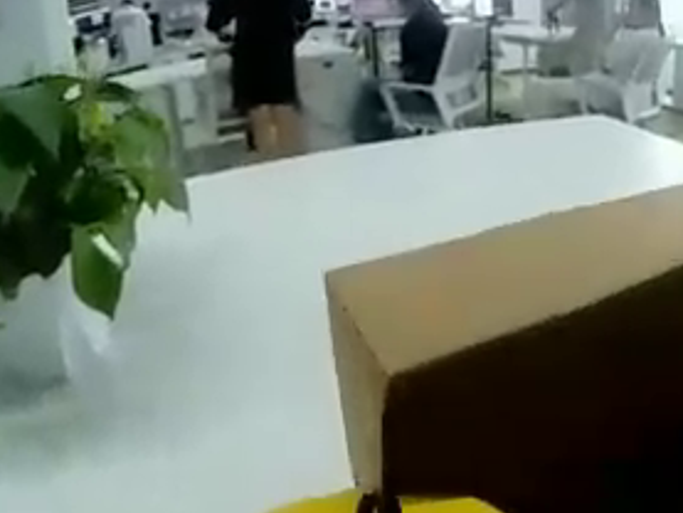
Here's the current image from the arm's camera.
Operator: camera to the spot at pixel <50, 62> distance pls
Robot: ~4.449 m
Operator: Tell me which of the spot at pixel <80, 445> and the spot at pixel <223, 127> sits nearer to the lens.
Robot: the spot at pixel <80, 445>
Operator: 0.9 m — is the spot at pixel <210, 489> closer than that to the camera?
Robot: yes
